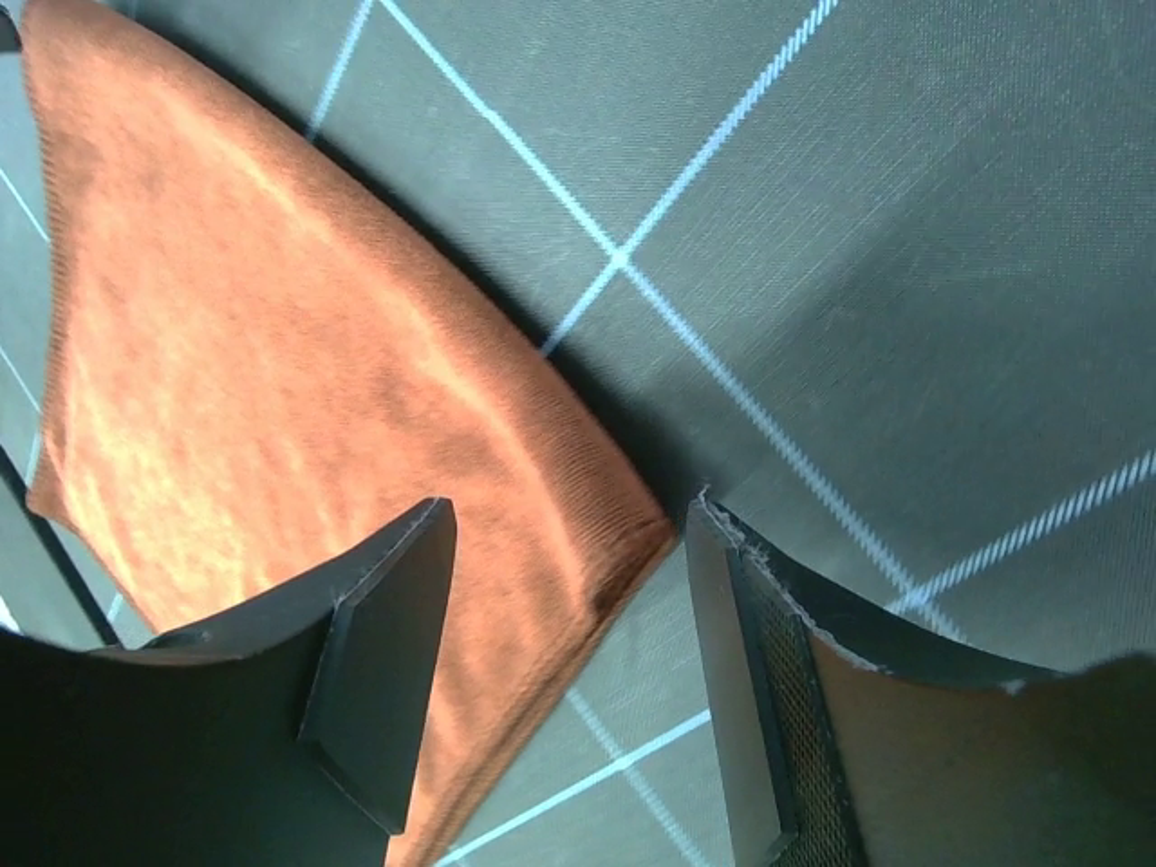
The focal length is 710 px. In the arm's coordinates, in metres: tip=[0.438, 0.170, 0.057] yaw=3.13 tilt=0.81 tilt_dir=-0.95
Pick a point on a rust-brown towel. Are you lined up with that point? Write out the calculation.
Rust-brown towel: pixel (275, 371)
Going straight down, the gripper lands at: (644, 474)
Error right in the picture ≈ -0.151 m
Error up in the picture ≈ 0.011 m
Picture right, in the arm's axes = (cos(yaw), sin(yaw)) = (cos(3.13), sin(3.13)) = (-1.000, 0.012)
Picture up, in the arm's axes = (-sin(yaw), cos(yaw)) = (-0.012, -1.000)
Move = error right × picture right + error up × picture up = -0.151 × (-1.000, 0.012) + 0.011 × (-0.012, -1.000) = (0.151, -0.013) m
Goal = tip + move = (0.438, 0.170) + (0.151, -0.013) = (0.589, 0.157) m
Length of the move = √(0.151² + (-0.013)²) = 0.152 m
Lined up (within 0.02 m)? 0.152 ≥ 0.02, so no
